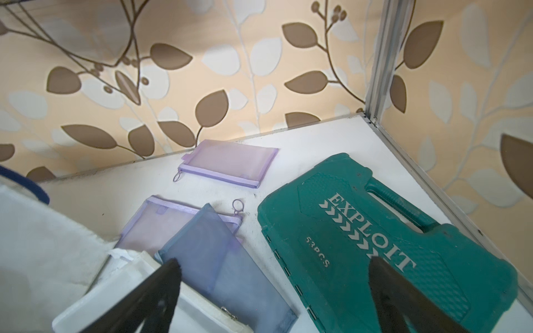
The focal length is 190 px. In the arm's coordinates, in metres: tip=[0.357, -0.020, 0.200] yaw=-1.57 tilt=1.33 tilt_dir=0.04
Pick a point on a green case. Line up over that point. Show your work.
Green case: pixel (375, 230)
Spot straight below the gripper: below the image
Offset right in the image: about 0.110 m
Offset up in the image: about 0.091 m
Image right, in the arm's axes = (cos(yaw), sin(yaw)) = (cos(-1.57), sin(-1.57)) = (0.001, -1.000)
Image up, in the arm's axes = (-sin(yaw), cos(yaw)) = (1.000, 0.001)
Move = offset right * image right + offset up * image up = 0.110 * (0.001, -1.000) + 0.091 * (1.000, 0.001) = (0.091, -0.110) m
New position = tip + move = (0.357, -0.020) + (0.091, -0.110) = (0.448, -0.130) m
Length of the move = sqrt(0.091^2 + (-0.110)^2) = 0.143 m
Lined up before the move (within 0.02 m)? 0.143 >= 0.02, so no
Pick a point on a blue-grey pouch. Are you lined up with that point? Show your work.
Blue-grey pouch: pixel (219, 259)
Spot straight below the gripper: below the image
Offset right in the image: about -0.110 m
Offset up in the image: about 0.085 m
Image right, in the arm's axes = (cos(yaw), sin(yaw)) = (cos(-1.57), sin(-1.57)) = (0.001, -1.000)
Image up, in the arm's axes = (-sin(yaw), cos(yaw)) = (1.000, 0.001)
Move = offset right * image right + offset up * image up = -0.110 * (0.001, -1.000) + 0.085 * (1.000, 0.001) = (0.085, 0.110) m
New position = tip + move = (0.357, -0.020) + (0.085, 0.110) = (0.442, 0.090) m
Length of the move = sqrt(0.085^2 + 0.110^2) = 0.139 m
Lined up (within 0.02 m)? 0.139 >= 0.02, so no
